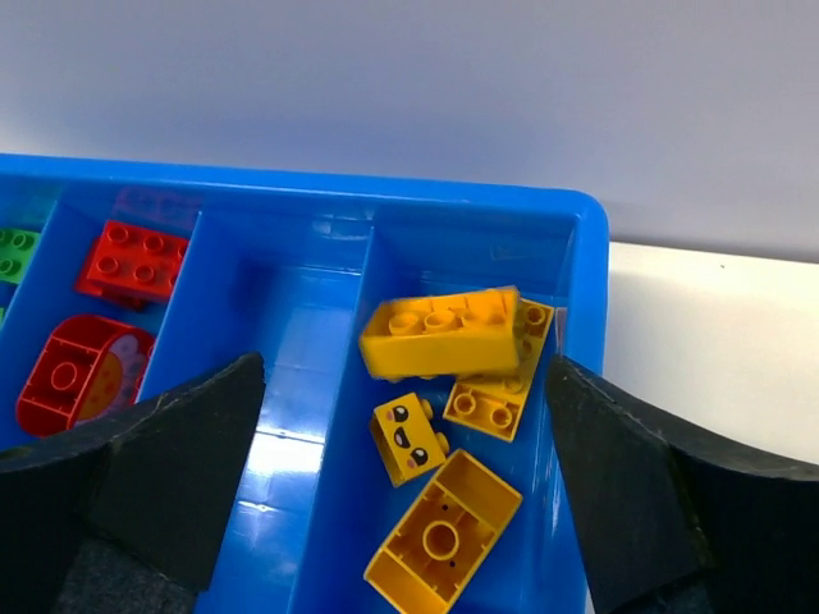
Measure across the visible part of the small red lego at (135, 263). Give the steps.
True size: about 3.5 cm
Edge pixels: (125, 296), (146, 229)
Size in the image = sqrt((146 - 125)^2 + (296 - 229)^2) = 70 px
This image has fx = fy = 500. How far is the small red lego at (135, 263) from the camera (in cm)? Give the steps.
Distance = focal length * true size / size in the image = 500 * 3.5 / 70 = 25.0 cm
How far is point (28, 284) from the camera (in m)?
0.236
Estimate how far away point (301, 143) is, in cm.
24.2
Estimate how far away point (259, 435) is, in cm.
25.1
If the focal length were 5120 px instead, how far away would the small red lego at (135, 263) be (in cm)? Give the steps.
Distance = focal length * true size / size in the image = 5120 * 3.5 / 70 = 256.0 cm
